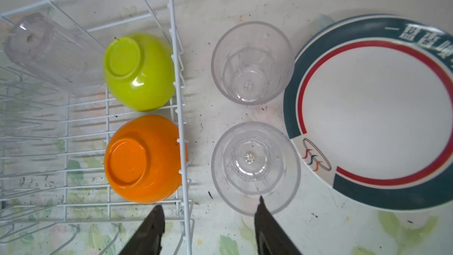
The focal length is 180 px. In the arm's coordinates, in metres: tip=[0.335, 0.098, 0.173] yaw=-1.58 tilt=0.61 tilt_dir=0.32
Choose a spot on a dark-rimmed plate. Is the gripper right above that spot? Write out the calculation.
Dark-rimmed plate: at (373, 112)
Spot straight below the gripper: (231, 163)
Gap right in the image ≈ 0.173 m
Gap up in the image ≈ 0.064 m
Image right, in the arm's axes = (cos(yaw), sin(yaw)) = (cos(-1.58), sin(-1.58)) = (-0.009, -1.000)
Image up, in the arm's axes = (-sin(yaw), cos(yaw)) = (1.000, -0.009)
Move = gap right × image right + gap up × image up = 0.173 × (-0.009, -1.000) + 0.064 × (1.000, -0.009) = (0.062, -0.174) m
New position = tip + move = (0.335, 0.098) + (0.062, -0.174) = (0.397, -0.076) m
Length of the move = √(0.062² + (-0.174)²) = 0.185 m
Lined up (within 0.02 m)? 0.185 ≥ 0.02, so no
